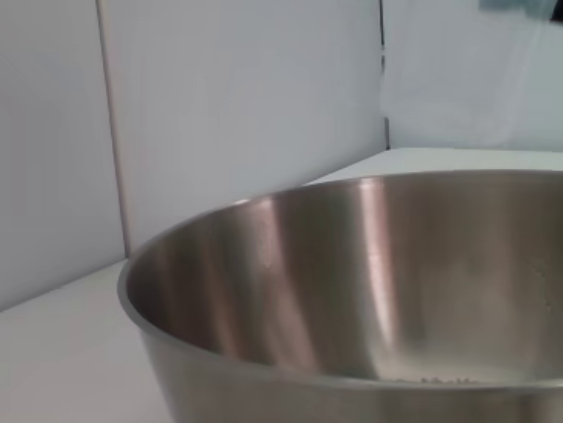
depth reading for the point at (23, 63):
0.556 m
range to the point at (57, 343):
0.494 m
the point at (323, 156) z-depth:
0.846 m
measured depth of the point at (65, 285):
0.593 m
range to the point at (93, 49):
0.601 m
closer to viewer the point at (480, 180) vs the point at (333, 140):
the point at (480, 180)
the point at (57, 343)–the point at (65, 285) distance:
0.104 m
